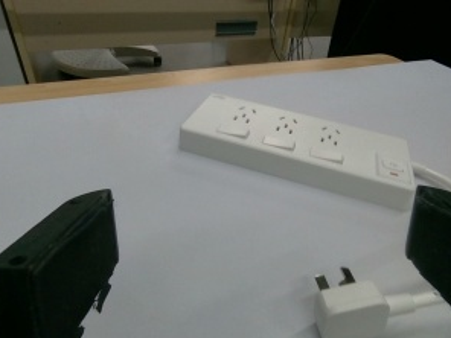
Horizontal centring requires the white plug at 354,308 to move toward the left.
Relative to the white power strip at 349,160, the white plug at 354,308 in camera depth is closer.
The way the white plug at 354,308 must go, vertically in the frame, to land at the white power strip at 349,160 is up.
